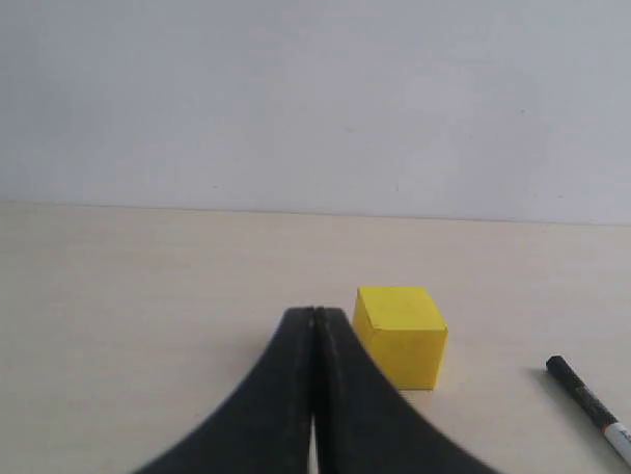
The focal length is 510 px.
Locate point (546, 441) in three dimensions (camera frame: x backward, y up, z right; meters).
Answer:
(-0.383, -0.147, 0.167)

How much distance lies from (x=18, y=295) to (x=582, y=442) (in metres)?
0.490

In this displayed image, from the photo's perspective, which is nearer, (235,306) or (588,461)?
(588,461)

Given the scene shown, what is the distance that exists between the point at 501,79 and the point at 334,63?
0.697ft

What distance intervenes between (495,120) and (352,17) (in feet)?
0.755

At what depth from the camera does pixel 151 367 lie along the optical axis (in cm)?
41.4

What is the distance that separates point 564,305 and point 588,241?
0.193 metres

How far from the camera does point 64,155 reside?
2.053 ft

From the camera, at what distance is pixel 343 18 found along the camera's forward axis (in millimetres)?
581

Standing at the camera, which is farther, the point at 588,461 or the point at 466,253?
the point at 466,253

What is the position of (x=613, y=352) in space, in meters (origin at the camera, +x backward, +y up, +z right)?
(-0.484, -0.106, 0.275)

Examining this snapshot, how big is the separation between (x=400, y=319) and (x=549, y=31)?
17.27 inches

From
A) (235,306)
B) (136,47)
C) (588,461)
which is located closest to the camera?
(588,461)

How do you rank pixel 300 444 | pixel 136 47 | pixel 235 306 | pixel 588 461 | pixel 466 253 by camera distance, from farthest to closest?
1. pixel 466 253
2. pixel 136 47
3. pixel 235 306
4. pixel 588 461
5. pixel 300 444

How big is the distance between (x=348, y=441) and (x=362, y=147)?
1.997 feet

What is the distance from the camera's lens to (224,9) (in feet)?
1.851

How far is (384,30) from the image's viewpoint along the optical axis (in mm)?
592

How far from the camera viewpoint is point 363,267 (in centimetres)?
58.1

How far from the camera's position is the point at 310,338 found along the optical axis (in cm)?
10.0

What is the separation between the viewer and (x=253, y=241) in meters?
0.613

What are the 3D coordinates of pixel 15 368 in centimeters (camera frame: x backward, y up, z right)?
(-40.0, -10.0, -23.0)

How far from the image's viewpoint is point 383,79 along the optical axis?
619 millimetres

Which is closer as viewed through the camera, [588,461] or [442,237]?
[588,461]
